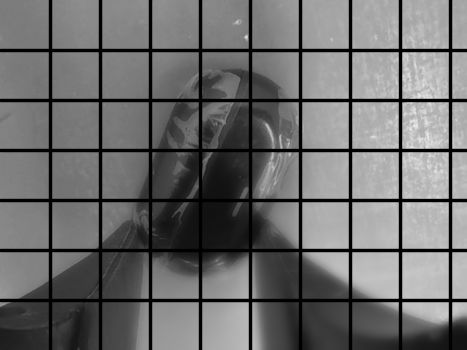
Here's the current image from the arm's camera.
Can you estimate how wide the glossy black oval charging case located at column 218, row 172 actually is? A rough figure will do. 4 centimetres
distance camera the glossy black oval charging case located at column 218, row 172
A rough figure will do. 12 centimetres
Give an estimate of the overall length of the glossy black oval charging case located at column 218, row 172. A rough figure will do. 6 centimetres
